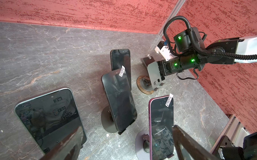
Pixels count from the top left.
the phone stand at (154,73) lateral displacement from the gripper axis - right 0.115 meters
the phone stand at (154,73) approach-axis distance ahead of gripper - 0.281 meters
